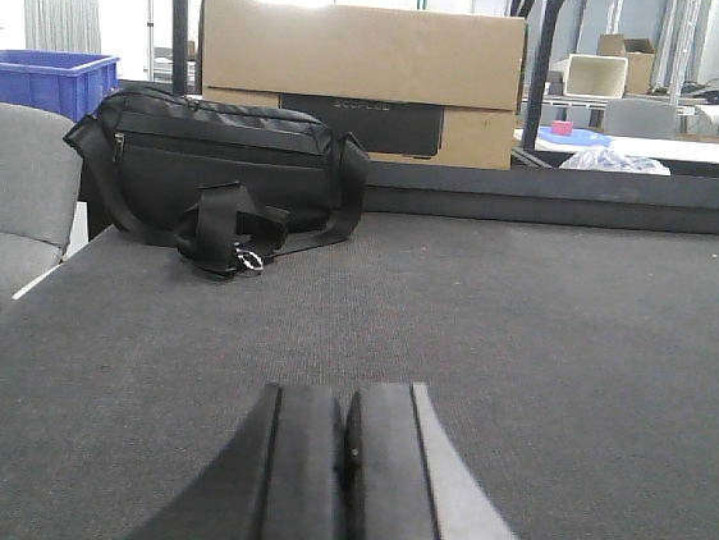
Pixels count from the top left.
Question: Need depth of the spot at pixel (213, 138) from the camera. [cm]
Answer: 72.6 cm

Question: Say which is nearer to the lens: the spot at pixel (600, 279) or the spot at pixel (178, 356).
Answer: the spot at pixel (178, 356)

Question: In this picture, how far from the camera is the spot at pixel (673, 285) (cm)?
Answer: 73.7 cm

